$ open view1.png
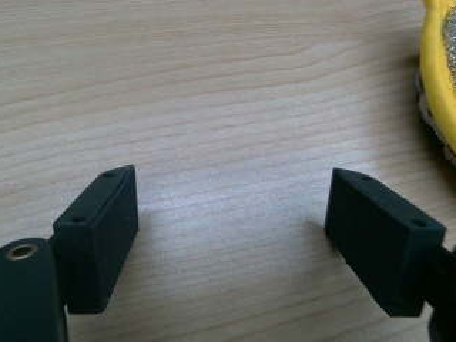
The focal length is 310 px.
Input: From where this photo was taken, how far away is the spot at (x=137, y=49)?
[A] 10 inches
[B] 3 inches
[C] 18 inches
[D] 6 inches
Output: D
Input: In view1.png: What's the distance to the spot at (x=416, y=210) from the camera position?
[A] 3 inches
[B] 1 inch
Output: A
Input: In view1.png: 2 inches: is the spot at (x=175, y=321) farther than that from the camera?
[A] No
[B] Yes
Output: B
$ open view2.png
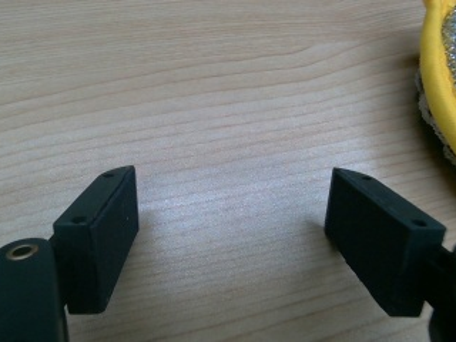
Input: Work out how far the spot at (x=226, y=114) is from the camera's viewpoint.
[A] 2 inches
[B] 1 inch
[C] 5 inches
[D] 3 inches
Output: C
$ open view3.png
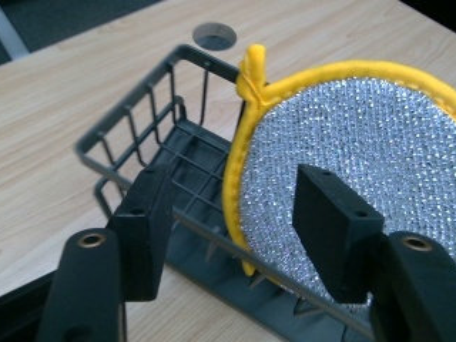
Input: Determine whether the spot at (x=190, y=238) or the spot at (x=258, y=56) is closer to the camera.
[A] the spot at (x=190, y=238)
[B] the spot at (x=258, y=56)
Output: B
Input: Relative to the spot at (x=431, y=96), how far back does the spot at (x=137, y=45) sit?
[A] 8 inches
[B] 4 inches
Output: A
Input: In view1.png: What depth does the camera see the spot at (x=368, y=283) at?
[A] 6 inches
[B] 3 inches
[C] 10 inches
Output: B
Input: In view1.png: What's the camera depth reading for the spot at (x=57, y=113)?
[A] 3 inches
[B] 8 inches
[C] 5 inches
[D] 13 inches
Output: C
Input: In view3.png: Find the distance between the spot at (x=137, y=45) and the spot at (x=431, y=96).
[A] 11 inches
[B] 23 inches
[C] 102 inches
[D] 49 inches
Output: A
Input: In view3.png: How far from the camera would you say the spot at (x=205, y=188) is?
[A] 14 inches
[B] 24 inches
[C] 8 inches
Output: C
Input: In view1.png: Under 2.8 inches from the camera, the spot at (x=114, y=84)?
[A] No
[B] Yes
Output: A
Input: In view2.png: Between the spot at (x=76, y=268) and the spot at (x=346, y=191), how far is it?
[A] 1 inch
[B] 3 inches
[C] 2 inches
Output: B
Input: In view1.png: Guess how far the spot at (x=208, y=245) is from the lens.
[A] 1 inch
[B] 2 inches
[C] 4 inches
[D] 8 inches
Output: C
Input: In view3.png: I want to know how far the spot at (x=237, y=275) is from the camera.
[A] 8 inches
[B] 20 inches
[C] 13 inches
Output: A
